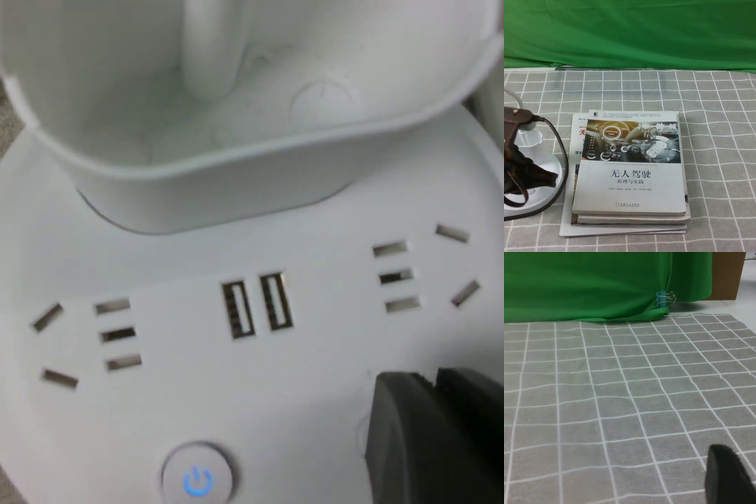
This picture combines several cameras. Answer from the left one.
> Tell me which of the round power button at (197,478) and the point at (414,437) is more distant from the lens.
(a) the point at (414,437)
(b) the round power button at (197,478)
b
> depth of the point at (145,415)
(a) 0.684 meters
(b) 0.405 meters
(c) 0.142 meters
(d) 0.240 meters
c
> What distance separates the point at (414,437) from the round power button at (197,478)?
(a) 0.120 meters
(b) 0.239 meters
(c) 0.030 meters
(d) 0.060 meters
d
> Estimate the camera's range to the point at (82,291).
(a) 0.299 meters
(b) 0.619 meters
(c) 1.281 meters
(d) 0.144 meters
d
